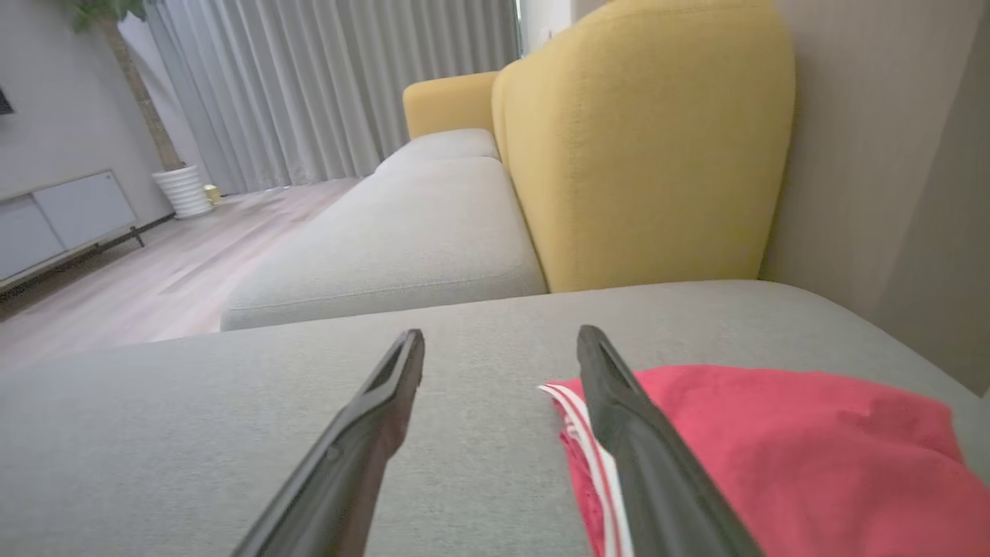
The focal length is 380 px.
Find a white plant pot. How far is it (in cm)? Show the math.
Pixel: (185, 191)
Endpoints: (167, 198), (202, 184)
Apparent span = sqrt((202 - 167)^2 + (198 - 184)^2) = 38 px
True span ≈ 27.5 cm
Distance from the camera = focal length * true span / apparent span = 380 * 27.5 / 38 = 275.0 cm
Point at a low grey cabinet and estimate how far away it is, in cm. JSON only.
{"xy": [70, 216], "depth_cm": 194.8}
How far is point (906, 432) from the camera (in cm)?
19.7
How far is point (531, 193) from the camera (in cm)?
75.4
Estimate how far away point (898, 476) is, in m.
0.181
